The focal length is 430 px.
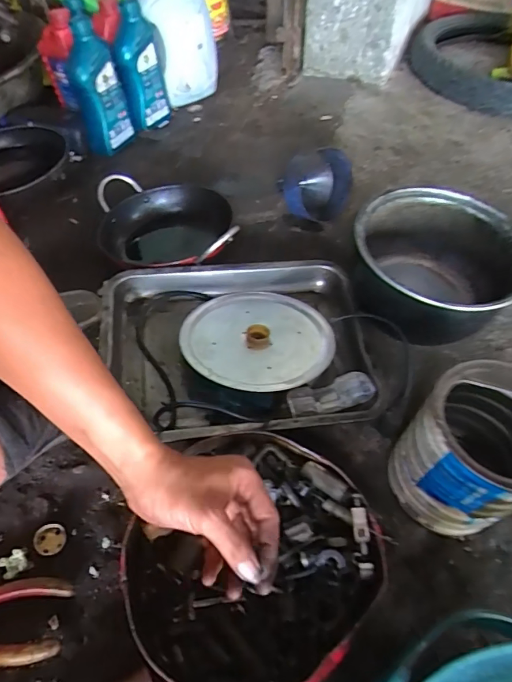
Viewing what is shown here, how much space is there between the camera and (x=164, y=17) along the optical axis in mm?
939

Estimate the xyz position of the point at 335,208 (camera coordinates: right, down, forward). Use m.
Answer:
(0.140, -0.234, 0.755)

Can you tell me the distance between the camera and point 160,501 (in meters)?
0.357

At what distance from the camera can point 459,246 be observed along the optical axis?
698 millimetres

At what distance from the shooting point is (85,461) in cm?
53.5

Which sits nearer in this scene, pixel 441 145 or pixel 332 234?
pixel 332 234

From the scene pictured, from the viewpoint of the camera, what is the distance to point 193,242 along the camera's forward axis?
80.7cm

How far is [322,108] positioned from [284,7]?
27.4 cm

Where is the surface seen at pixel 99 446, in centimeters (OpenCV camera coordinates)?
(-13.2, 8.9, 36.0)

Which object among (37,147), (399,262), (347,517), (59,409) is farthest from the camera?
(37,147)

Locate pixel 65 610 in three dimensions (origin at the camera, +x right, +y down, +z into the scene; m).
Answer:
(-0.197, 0.279, 0.442)

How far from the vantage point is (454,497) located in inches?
15.77

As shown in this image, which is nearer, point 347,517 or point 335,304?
point 347,517

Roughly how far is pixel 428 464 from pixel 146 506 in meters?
0.261

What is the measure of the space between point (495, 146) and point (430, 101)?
216 millimetres

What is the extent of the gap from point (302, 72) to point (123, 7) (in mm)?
474

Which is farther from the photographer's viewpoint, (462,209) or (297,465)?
(462,209)

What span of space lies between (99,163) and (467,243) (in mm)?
779

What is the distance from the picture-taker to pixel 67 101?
0.984 meters

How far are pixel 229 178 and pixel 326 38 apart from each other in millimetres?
548

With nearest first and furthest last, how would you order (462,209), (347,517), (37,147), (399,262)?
(347,517)
(462,209)
(399,262)
(37,147)

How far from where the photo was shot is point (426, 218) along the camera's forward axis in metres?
0.662

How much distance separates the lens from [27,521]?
49.3cm
